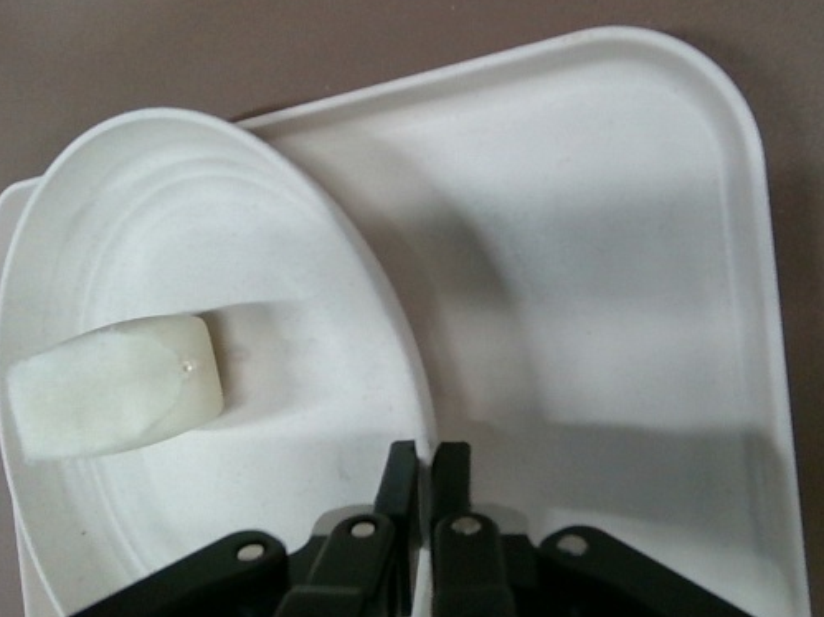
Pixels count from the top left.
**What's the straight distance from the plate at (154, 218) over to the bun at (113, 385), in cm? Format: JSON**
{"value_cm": 6.4}

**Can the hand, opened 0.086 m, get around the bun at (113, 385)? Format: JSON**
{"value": true}

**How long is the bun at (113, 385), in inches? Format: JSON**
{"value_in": 2.4}

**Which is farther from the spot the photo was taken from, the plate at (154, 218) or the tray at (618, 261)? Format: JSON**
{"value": "plate"}

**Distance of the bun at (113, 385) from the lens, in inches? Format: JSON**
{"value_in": 6.9}

